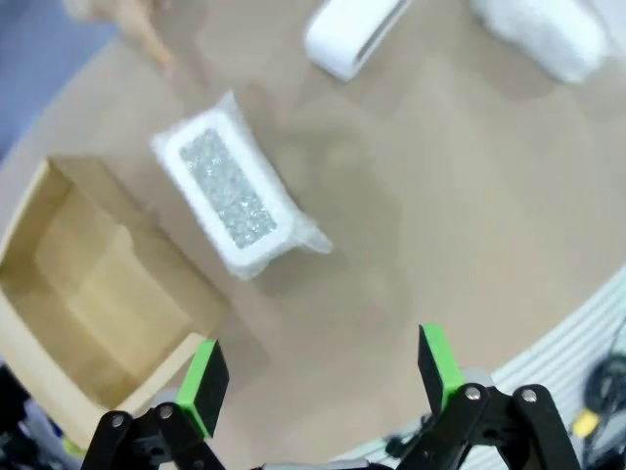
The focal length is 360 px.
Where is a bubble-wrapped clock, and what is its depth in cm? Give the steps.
Position in the image: (236, 191)
Opposite edges: (190, 119), (278, 254)
Size in the image = sqrt((278 - 190)^2 + (254 - 119)^2) = 161 px
Actual size: about 14.7 cm
Distance from the camera = focal length * actual size / size in the image = 360 * 14.7 / 161 = 32.9 cm
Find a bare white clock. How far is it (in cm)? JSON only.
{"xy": [352, 34], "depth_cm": 26.6}
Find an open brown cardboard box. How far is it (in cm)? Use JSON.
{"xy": [89, 294], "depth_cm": 38.3}
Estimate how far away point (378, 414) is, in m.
0.399
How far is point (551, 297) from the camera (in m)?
0.369
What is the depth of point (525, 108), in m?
0.335
